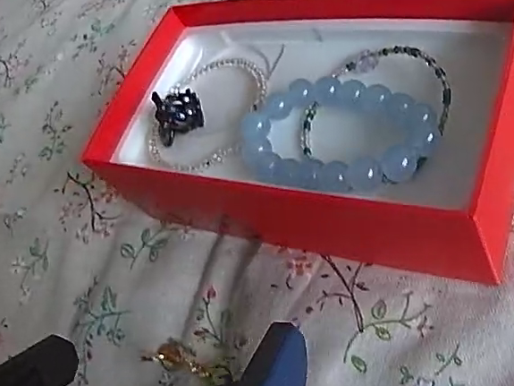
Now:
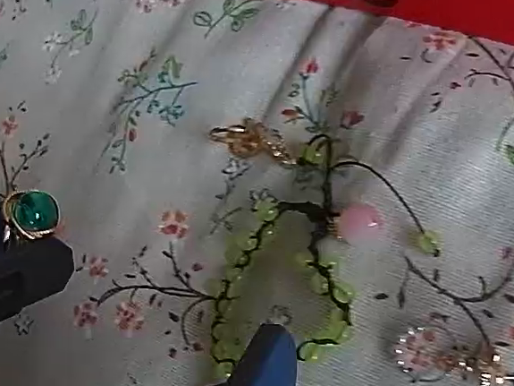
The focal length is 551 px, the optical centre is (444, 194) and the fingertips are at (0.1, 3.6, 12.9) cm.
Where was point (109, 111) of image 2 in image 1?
[70, 332]
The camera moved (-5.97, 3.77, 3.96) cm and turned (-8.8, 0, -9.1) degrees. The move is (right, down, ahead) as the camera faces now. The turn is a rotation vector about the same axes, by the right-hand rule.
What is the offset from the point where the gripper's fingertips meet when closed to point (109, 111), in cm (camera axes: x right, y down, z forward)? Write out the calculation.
Same point in image 1: (70, 332)
Lens distortion: too large to triangulate
Depth ~ 19.5 cm
Right of the camera ~ -13.8 cm
Down from the camera ~ -3.4 cm
Offset = (right, down, depth) - fingertips = (-13.8, -3.4, 19.5) - (0.1, 3.6, 12.9) = (-13.9, -7.0, 6.6) cm
Between the fingers? no
